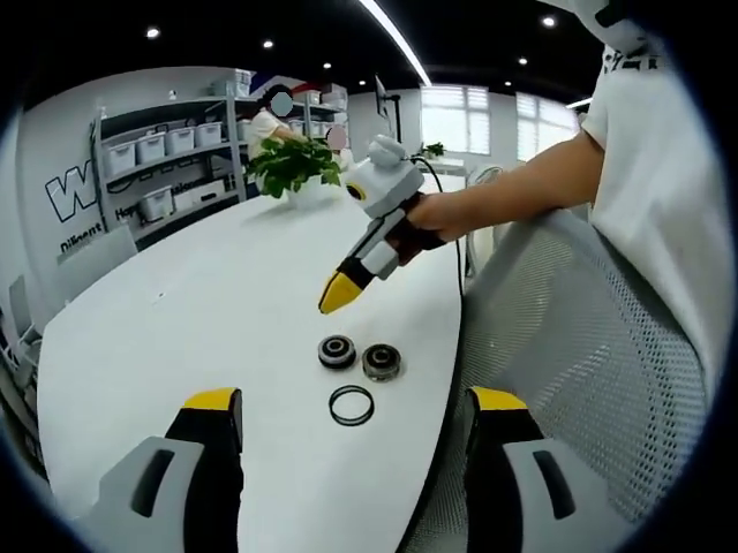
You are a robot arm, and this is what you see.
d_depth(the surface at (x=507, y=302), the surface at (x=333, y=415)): 0.052 meters
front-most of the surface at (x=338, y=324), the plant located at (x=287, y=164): the surface at (x=338, y=324)
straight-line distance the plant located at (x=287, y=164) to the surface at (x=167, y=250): 0.555 meters
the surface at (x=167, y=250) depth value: 0.684 meters
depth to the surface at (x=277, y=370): 0.264 meters
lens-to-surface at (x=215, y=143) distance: 1.801 meters
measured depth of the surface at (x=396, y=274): 0.439 meters
